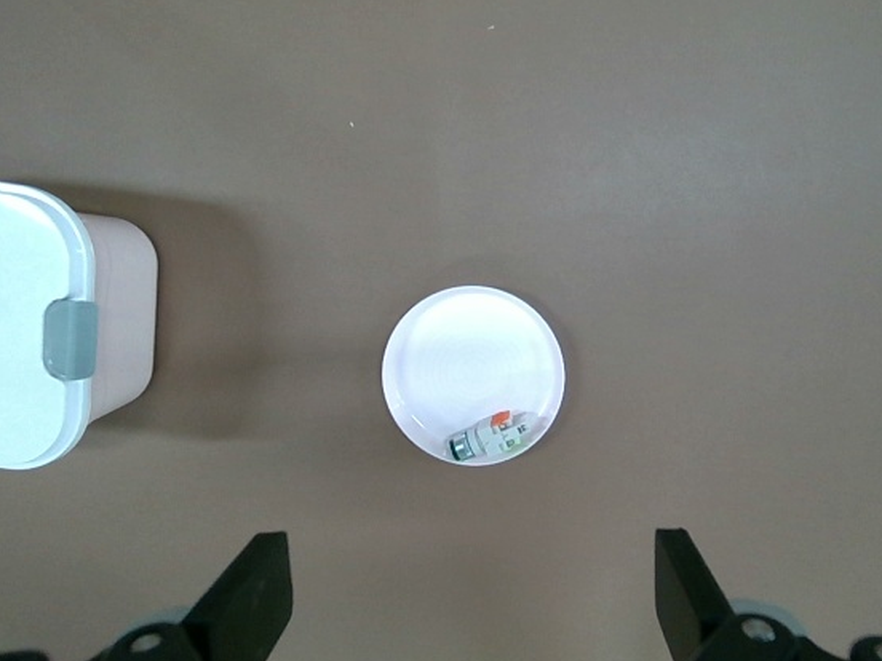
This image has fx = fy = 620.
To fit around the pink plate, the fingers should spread 184 millimetres.
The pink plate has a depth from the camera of 632 millimetres.
